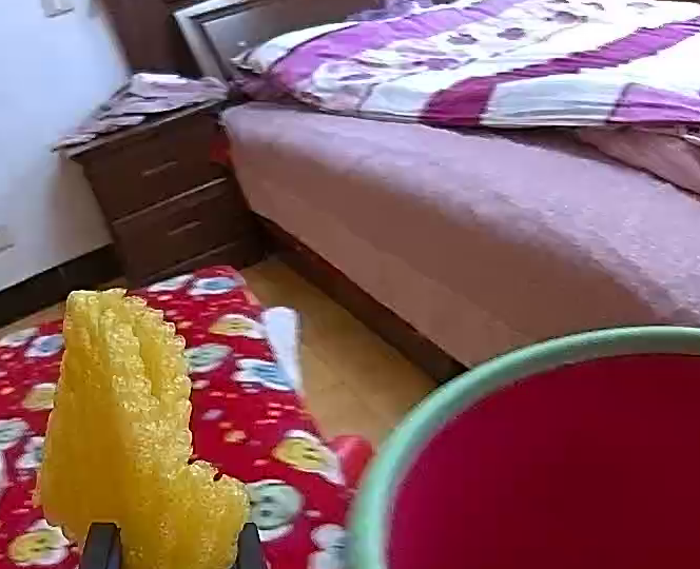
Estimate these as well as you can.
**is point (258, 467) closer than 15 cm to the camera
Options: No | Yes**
No

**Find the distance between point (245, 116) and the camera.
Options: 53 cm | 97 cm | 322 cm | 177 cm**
177 cm

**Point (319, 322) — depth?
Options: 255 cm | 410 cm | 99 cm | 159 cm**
159 cm

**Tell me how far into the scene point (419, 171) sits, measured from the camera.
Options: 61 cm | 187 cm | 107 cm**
107 cm

